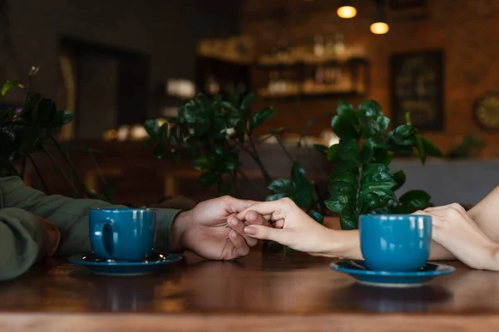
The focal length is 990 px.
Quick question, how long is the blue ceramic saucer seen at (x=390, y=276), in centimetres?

14.9 centimetres

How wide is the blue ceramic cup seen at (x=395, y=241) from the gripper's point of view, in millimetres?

87 millimetres

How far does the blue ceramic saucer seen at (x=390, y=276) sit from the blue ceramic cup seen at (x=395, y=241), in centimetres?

4.3 centimetres

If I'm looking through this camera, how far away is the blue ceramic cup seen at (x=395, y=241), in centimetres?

120.4 centimetres

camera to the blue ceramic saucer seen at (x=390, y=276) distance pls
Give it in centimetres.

120.6 centimetres

